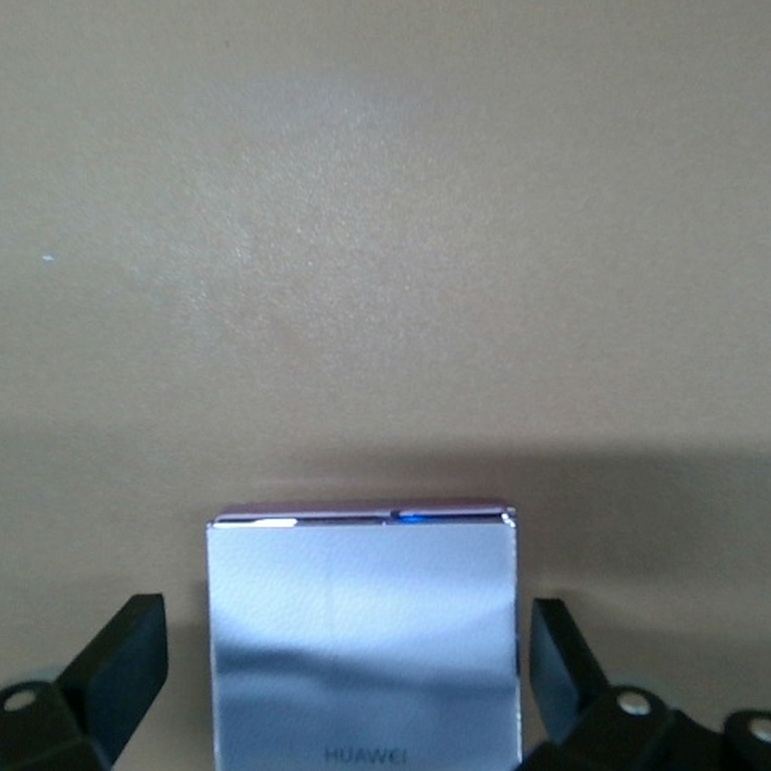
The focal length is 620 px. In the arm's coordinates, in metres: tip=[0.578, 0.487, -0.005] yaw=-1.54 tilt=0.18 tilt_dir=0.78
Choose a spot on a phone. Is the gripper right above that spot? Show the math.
Phone: pixel (360, 643)
Going straight down, the gripper lands at: (355, 614)
Offset right in the picture ≈ 0.004 m
Offset up in the picture ≈ -0.003 m
Picture right, in the arm's axes = (cos(yaw), sin(yaw)) = (cos(-1.54), sin(-1.54)) = (0.031, -1.000)
Picture up, in the arm's axes = (-sin(yaw), cos(yaw)) = (1.000, 0.031)
Move = offset right * picture right + offset up * picture up = 0.004 * (0.031, -1.000) + (-0.003) * (1.000, 0.031) = (-0.003, -0.004) m
Target = tip + move = (0.578, 0.487) + (-0.003, -0.004) = (0.575, 0.483) m
Length of the move = sqrt((-0.003)^2 + (-0.004)^2) = 0.005 m
Lined up (within 0.02 m)? 0.005 < 0.02, so yes
